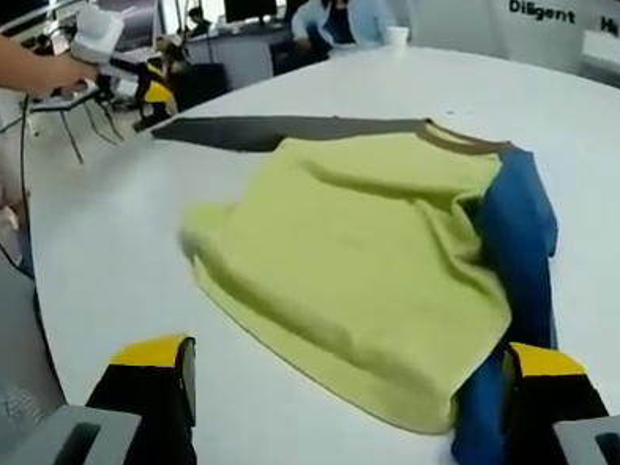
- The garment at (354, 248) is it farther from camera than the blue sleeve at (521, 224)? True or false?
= True.
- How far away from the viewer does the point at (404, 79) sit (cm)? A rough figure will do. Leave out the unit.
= 64
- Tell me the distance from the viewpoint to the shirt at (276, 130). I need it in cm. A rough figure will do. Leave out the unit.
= 48
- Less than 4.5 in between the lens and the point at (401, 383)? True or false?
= False.
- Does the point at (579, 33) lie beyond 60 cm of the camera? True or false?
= True.
